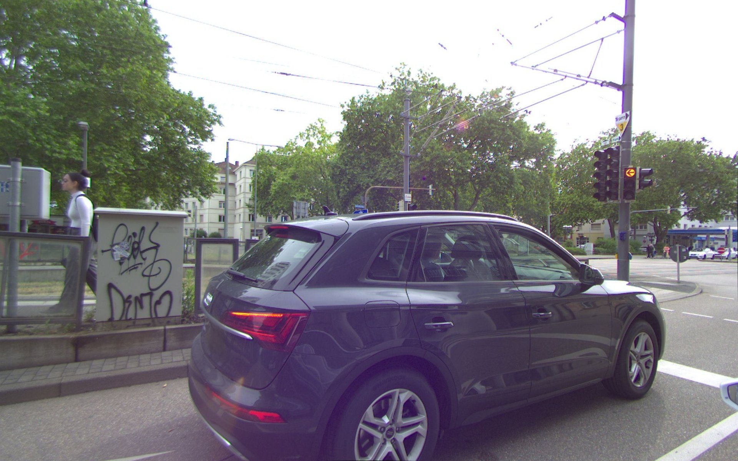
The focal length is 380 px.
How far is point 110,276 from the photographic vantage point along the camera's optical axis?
3.95 m

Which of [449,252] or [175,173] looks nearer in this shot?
[449,252]

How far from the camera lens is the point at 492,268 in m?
2.72

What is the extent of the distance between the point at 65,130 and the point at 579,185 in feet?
257

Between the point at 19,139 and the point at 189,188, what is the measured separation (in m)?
11.2

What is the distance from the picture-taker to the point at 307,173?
5688 centimetres

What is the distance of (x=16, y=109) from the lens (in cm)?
1929

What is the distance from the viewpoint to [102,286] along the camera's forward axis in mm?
3928

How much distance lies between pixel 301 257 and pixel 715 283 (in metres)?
16.1

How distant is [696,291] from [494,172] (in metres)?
27.3

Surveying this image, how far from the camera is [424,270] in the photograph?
3.60 meters

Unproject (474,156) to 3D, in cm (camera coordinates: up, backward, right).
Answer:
(710, -3653, 992)

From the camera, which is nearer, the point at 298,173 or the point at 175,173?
the point at 175,173

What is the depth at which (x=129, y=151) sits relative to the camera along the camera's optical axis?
28311mm

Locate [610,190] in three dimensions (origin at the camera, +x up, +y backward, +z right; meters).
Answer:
(1.06, -9.72, 6.13)

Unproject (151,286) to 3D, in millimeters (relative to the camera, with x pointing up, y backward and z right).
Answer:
(-548, -4097, -2388)

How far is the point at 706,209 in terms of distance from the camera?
2386 inches

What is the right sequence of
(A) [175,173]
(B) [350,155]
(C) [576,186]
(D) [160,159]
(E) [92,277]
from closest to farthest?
(E) [92,277] < (D) [160,159] < (A) [175,173] < (B) [350,155] < (C) [576,186]

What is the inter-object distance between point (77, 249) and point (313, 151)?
48678mm

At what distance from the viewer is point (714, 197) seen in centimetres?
5887

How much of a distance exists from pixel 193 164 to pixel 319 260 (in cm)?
3301

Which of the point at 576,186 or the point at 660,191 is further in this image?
the point at 576,186

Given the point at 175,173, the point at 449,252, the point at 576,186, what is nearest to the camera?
the point at 449,252
